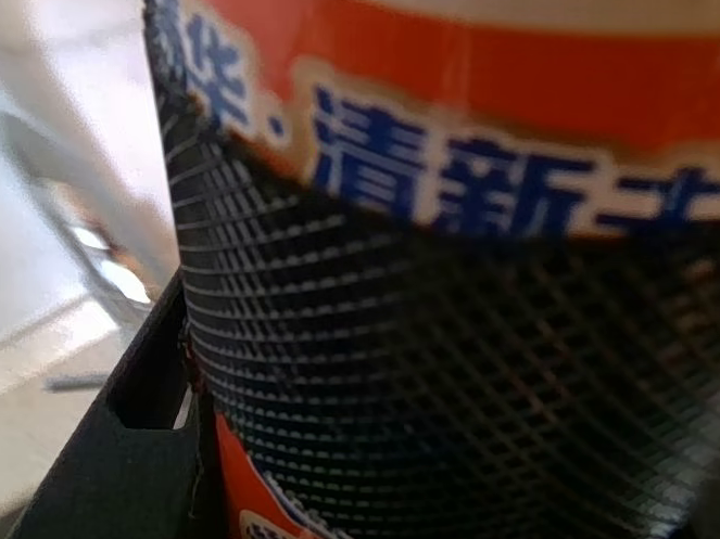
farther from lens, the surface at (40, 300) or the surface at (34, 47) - the surface at (40, 300)
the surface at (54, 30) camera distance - 15.6 inches
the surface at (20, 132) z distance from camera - 16.8 inches
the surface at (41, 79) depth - 16.2 inches
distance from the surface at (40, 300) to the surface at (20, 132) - 5.7 inches
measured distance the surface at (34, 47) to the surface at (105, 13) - 1.8 inches
